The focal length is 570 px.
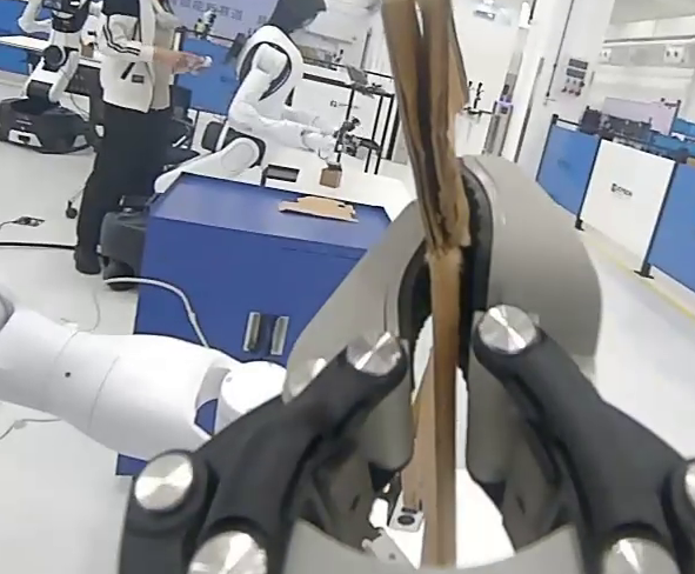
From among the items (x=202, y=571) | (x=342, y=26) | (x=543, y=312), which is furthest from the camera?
(x=342, y=26)

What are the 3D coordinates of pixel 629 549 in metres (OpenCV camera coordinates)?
(0.031, 0.029, 0.062)

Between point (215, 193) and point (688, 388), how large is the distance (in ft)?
9.191

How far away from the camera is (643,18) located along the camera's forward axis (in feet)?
20.736

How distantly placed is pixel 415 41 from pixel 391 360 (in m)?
0.054

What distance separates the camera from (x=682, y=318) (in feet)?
13.774

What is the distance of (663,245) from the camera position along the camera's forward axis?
4638 mm

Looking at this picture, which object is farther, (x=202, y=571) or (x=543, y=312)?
(x=543, y=312)

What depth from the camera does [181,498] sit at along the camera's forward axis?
78mm

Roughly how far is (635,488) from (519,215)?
2.11 inches

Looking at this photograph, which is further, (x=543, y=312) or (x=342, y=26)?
(x=342, y=26)

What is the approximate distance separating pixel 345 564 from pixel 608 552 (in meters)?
0.029

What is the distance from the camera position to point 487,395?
3.55 inches

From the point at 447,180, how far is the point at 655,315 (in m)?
4.685

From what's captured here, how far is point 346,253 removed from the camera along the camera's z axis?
147.5 centimetres

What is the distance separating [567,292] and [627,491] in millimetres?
41

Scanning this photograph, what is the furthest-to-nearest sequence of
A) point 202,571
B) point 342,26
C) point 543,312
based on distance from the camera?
point 342,26 → point 543,312 → point 202,571

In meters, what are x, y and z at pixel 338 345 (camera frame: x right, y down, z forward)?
(0.000, 0.010, 0.098)

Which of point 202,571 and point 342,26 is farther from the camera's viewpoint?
point 342,26

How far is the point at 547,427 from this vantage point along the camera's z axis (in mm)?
78

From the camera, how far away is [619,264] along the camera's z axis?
5.240 meters

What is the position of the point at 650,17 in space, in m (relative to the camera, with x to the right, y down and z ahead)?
(3.851, -3.333, 6.243)

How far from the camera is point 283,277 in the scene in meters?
1.482
